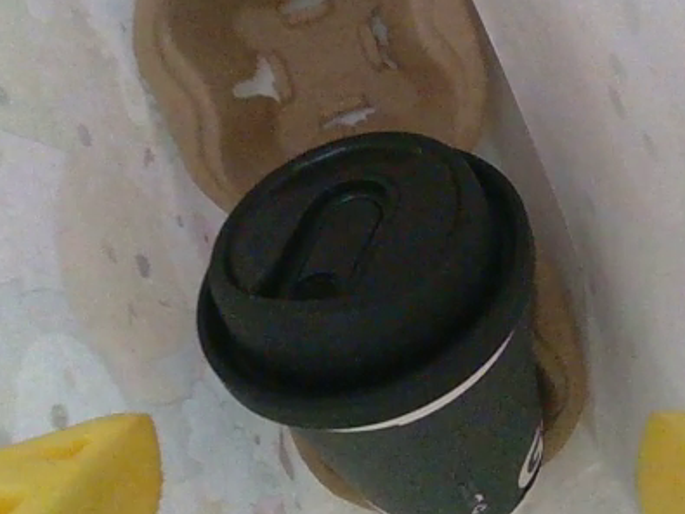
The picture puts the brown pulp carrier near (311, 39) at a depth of 26.2cm.
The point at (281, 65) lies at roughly 26.5cm from the camera.
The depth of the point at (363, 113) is 26.5cm.
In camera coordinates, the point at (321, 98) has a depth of 26.7cm.
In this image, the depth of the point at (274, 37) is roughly 26.2cm.
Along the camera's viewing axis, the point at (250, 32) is 26.1cm out.
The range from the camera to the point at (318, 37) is 26.1cm.
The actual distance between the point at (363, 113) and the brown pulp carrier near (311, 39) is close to 3.6cm.
